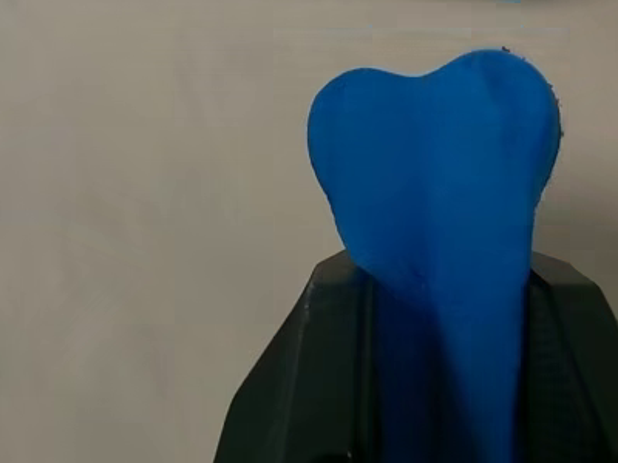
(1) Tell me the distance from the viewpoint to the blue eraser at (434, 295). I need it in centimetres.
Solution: The camera is 7.4 centimetres from the blue eraser at (434, 295).
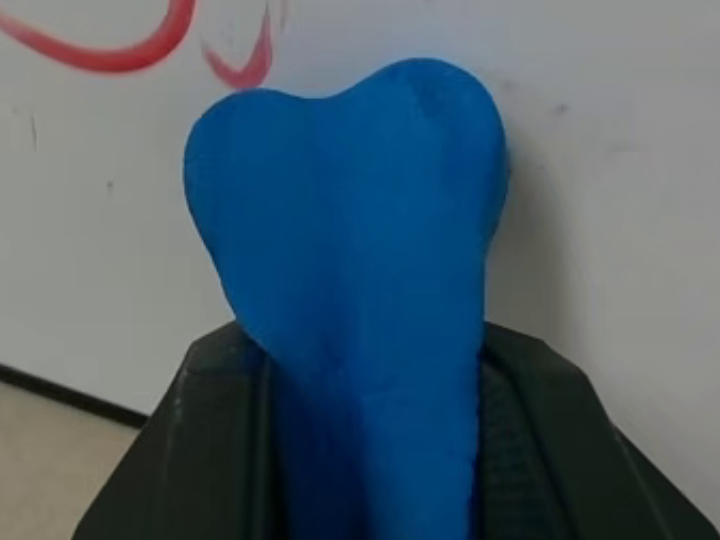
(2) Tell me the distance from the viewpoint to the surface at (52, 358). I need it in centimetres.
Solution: The camera is 14.3 centimetres from the surface at (52, 358).
